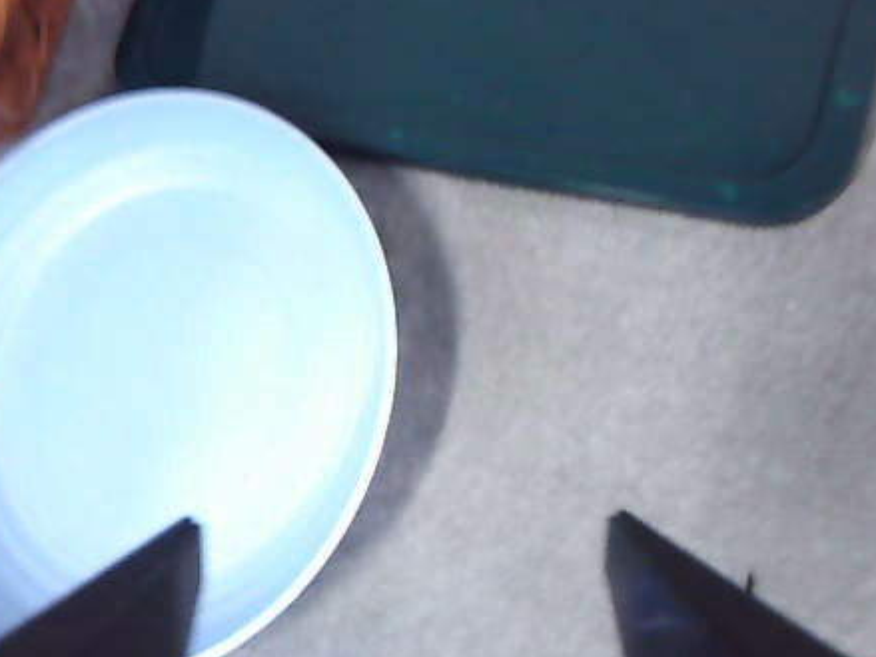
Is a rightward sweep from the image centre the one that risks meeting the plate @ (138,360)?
No
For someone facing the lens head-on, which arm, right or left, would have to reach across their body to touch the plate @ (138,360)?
Left
